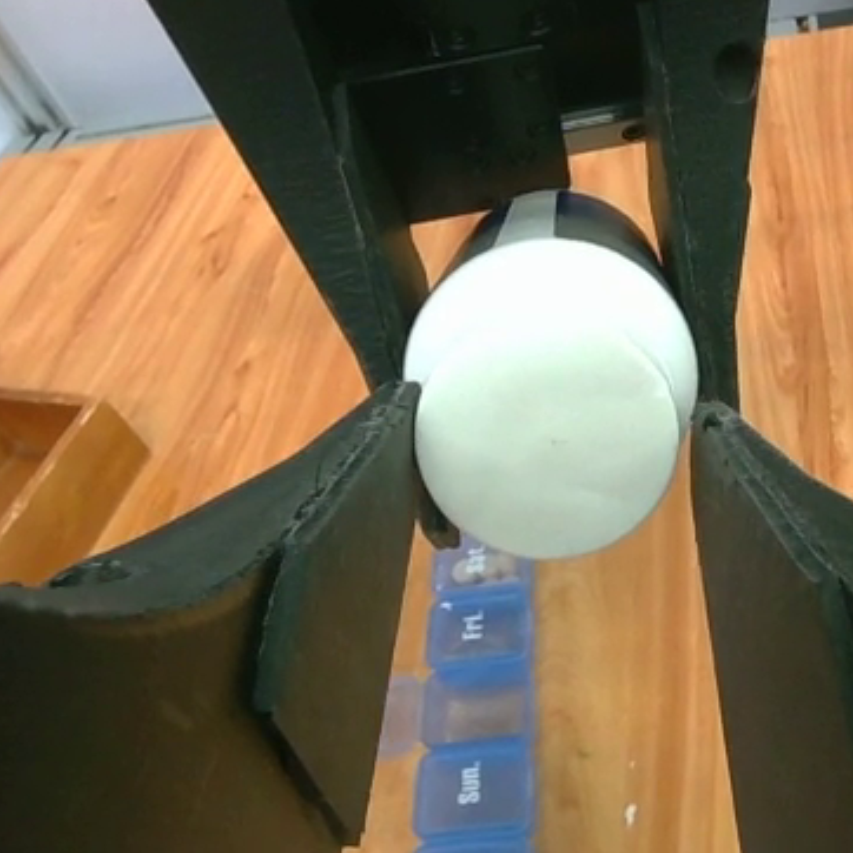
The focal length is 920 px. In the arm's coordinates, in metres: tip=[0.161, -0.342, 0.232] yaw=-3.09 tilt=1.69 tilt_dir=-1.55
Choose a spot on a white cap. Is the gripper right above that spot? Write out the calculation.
White cap: at (552, 354)
Going straight down, the gripper lands at: (554, 412)
Error right in the picture: about 0.006 m
Error up in the picture: about -0.007 m, after correcting for the viewing angle (in raw pixels, the point is above the landing spot)
Picture right, in the arm's axes = (cos(yaw), sin(yaw)) = (cos(-3.09), sin(-3.09)) = (-0.999, -0.052)
Picture up, in the arm's axes = (-sin(yaw), cos(yaw)) = (0.052, -0.999)
Move = error right * picture right + error up * picture up = 0.006 * (-0.999, -0.052) + (-0.007) * (0.052, -0.999) = (-0.006, 0.007) m
Target = tip + move = (0.161, -0.342) + (-0.006, 0.007) = (0.155, -0.335) m
Distance to move = sqrt((-0.006)^2 + 0.007^2) = 0.009 m
Lined up (within 0.02 m)? 0.009 < 0.02, so yes
